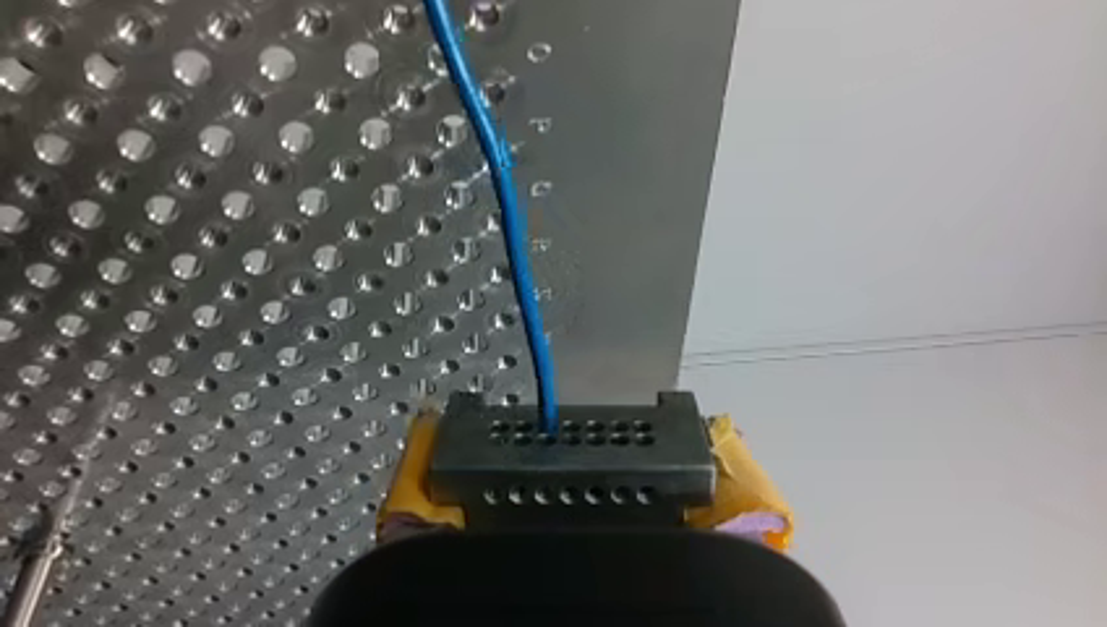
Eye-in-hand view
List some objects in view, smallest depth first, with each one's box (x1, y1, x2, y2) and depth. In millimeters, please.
1. perforated metal sheet: [0, 0, 736, 624], 223 mm
2. thin metal rod: [0, 538, 63, 627], 305 mm

